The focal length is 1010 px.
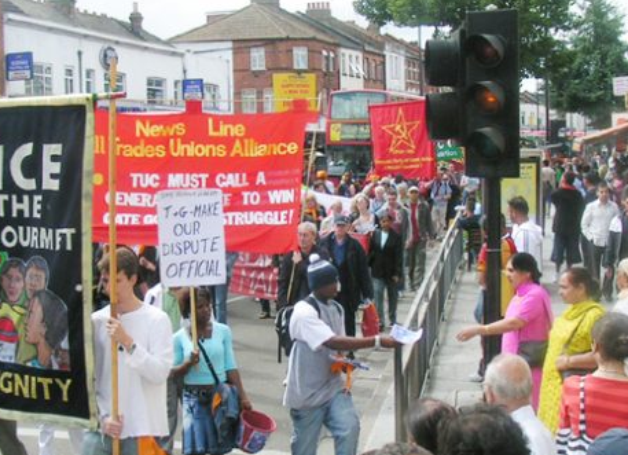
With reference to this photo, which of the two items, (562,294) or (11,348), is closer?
(11,348)

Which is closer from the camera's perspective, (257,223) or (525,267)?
(525,267)

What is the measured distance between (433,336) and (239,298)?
20.7ft

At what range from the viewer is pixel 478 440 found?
3263 mm

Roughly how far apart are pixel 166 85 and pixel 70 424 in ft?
146

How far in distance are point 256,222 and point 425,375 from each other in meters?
2.25

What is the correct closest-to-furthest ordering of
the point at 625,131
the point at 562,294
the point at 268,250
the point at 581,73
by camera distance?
the point at 562,294, the point at 268,250, the point at 625,131, the point at 581,73

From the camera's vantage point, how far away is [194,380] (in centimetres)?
675

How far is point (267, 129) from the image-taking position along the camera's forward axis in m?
10.1

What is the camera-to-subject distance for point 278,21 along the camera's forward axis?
7600cm

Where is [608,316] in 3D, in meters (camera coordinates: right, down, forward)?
(1.43, 0.44, 4.96)

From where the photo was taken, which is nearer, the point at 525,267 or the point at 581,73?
the point at 525,267

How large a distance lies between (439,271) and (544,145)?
4404 cm

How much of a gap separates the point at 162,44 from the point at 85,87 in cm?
1020

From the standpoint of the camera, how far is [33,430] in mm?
8801

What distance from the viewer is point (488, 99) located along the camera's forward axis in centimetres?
645

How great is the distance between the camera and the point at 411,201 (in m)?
18.2

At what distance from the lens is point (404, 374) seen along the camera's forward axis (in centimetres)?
669

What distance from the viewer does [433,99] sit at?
655 cm

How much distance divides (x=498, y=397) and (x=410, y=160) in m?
14.2

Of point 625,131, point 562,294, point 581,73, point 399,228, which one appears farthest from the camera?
point 581,73

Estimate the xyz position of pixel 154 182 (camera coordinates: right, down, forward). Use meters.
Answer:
(-1.55, -0.44, 9.81)

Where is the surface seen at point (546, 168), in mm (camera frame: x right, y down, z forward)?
(6793, -1721, 29991)
